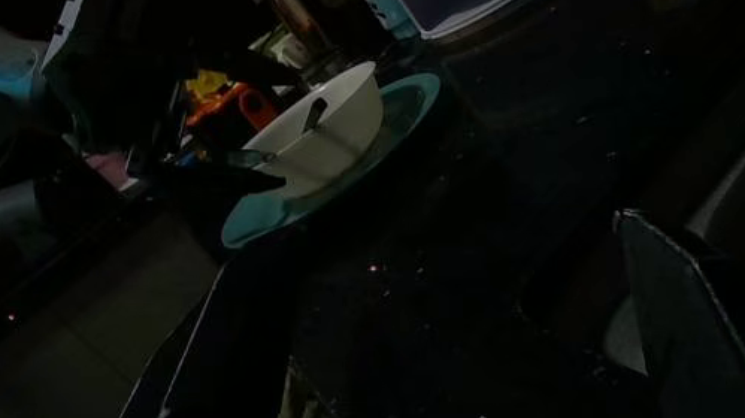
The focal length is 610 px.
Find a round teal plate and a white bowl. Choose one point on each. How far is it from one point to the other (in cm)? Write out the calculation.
Round teal plate: pixel (260, 214), depth ~ 46.4 cm
White bowl: pixel (311, 158), depth ~ 42.4 cm
Difference across the image ~ 6.4 cm
Depth difference = 46.4 - 42.4 = 4.0 cm
Total distance = sqrt(difference across the image**2 + depth difference**2) = sqrt(6.4**2 + 4.0**2) = 7.5 cm
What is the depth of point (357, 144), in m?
0.45
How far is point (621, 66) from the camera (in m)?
0.37
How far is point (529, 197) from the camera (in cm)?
30.5
